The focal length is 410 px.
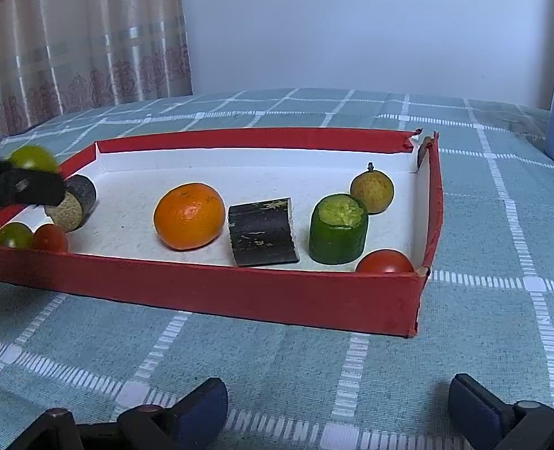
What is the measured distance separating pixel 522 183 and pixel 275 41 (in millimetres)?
1036

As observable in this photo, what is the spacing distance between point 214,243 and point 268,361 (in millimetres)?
105

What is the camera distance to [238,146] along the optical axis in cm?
35.6

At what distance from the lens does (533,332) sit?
0.539 ft

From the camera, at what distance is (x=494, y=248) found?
0.23m

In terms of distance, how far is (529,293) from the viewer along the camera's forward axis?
18.9 centimetres

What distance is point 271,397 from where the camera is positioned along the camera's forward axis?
0.15m

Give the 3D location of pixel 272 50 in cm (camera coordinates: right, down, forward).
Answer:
(-2.6, -53.1, 120.0)

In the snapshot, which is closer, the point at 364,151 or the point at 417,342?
the point at 417,342

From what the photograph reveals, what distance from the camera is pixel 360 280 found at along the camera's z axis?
162 millimetres

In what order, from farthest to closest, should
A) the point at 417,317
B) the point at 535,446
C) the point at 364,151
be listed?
the point at 364,151 > the point at 417,317 > the point at 535,446

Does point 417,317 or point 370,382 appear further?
point 417,317

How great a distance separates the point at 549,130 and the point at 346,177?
0.25 metres

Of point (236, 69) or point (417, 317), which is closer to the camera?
point (417, 317)

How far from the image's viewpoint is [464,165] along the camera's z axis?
343 mm

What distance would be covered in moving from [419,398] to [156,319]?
13.2 cm

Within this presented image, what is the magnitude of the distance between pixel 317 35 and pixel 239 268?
1.09 meters

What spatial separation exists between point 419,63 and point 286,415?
3.420 feet

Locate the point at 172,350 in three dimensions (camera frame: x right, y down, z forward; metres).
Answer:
(-0.050, 0.056, 0.184)

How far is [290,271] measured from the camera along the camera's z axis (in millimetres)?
170

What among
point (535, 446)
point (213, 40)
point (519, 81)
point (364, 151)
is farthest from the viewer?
point (213, 40)

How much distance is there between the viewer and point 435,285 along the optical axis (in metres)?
0.20

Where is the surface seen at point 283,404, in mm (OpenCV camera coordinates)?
(1, 69, 151)
